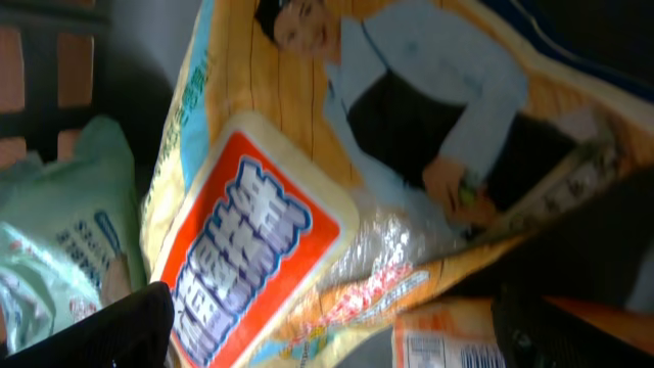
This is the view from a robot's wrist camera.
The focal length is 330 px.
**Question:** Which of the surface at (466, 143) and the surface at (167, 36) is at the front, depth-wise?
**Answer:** the surface at (466, 143)

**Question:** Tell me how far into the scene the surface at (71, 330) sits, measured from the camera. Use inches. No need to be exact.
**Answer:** about 3 inches

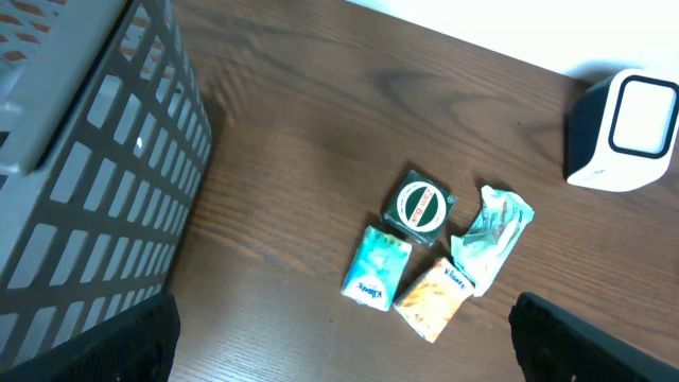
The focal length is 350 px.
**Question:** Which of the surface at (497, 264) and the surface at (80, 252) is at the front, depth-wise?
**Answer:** the surface at (80, 252)

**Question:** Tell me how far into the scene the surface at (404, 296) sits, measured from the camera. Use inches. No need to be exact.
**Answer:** about 14 inches

